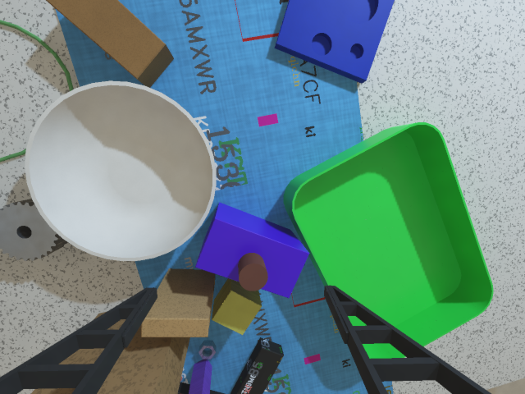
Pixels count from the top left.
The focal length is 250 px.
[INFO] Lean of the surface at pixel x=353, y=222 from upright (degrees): 90
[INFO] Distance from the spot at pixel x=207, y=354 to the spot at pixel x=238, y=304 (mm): 89
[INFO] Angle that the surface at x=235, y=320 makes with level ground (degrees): 0
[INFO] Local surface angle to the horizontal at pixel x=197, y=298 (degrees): 90
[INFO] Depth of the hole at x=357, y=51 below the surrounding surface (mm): 6
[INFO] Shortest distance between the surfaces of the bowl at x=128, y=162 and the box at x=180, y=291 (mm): 28
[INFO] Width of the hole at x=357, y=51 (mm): 13
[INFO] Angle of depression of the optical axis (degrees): 78
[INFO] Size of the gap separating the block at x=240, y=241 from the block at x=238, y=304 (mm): 25
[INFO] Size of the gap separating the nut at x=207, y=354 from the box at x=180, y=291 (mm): 67
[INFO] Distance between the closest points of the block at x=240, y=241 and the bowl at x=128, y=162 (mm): 6
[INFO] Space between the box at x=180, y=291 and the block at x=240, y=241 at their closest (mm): 27
